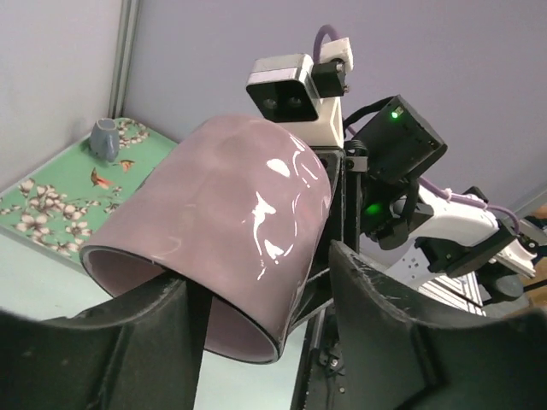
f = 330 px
Operator: Depth to the surface at <255, 149>, please.
Robot: 5.5 inches
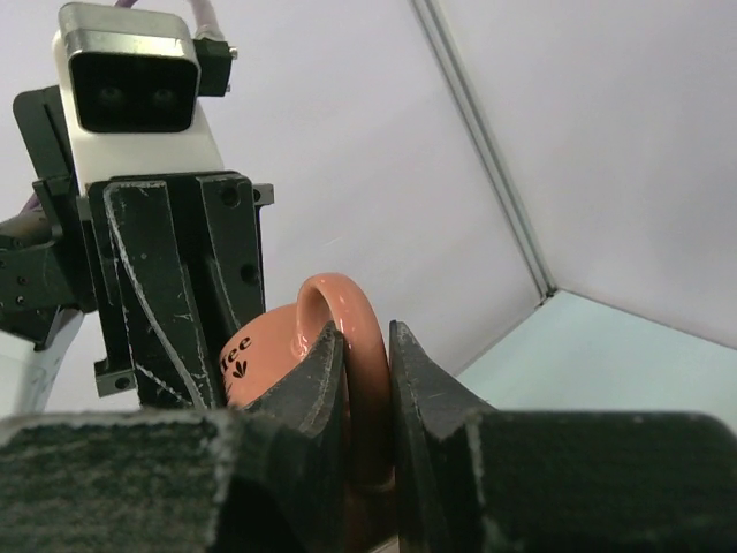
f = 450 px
Operator: Depth to the surface at <678, 112>, please.
Robot: 19.0 inches
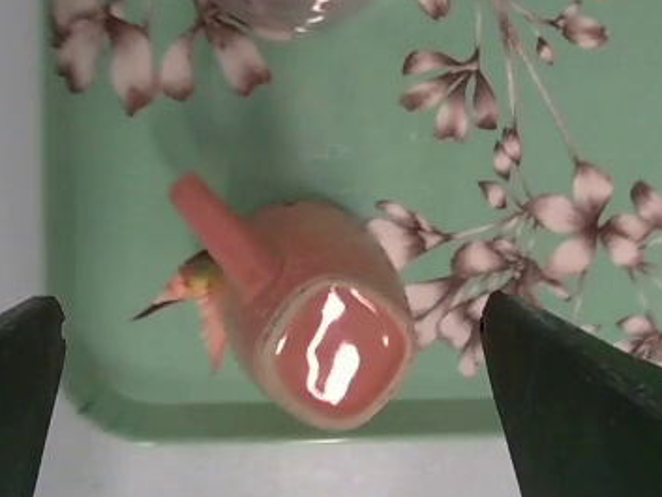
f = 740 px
Operator: Depth to the surface at <533, 299>, please.
Robot: 12.4 inches
